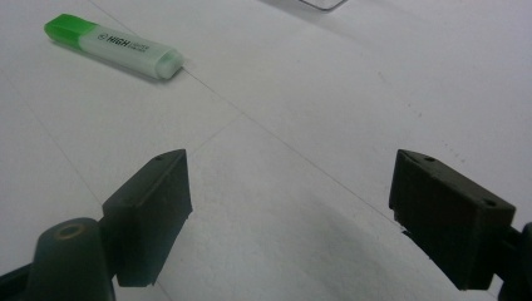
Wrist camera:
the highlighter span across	2.2cm
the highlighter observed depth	19.0cm
